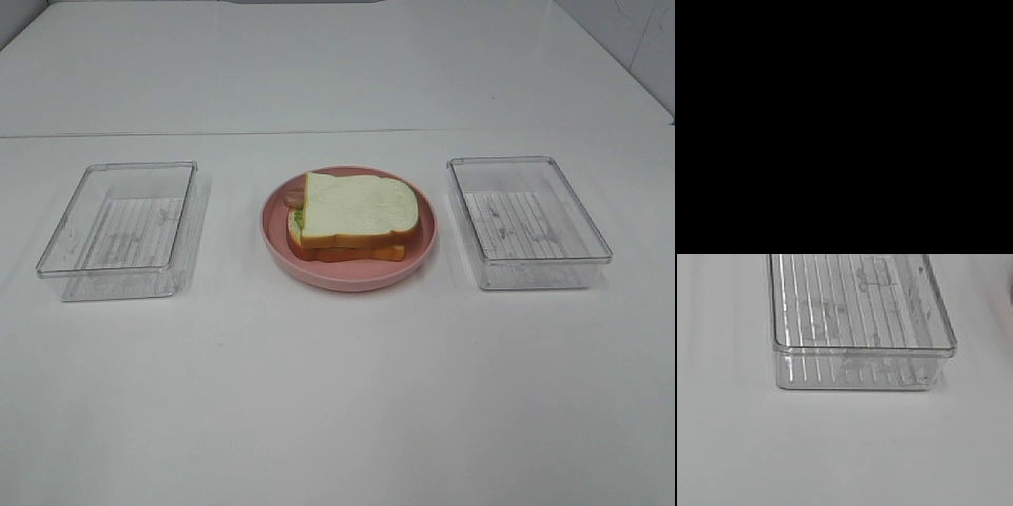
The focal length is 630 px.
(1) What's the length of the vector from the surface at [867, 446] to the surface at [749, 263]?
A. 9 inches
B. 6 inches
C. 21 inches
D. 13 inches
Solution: A.
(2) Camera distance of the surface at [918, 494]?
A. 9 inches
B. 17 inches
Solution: B.
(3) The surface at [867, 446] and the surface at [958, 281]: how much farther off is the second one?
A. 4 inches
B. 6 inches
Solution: B.
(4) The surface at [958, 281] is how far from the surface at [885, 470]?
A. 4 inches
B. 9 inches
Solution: B.
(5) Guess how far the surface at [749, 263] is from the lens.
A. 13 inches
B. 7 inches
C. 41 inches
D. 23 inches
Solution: D.
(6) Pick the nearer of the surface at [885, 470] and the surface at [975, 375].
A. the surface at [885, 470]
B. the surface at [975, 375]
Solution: A.
